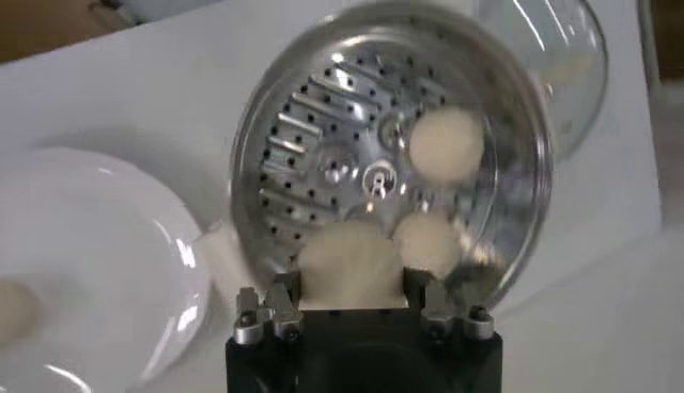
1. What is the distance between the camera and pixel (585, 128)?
about 61.3 cm
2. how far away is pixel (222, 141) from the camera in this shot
about 46.3 cm
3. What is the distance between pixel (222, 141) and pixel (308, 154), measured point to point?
about 17.4 cm
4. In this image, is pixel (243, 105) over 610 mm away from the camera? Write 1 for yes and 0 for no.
0
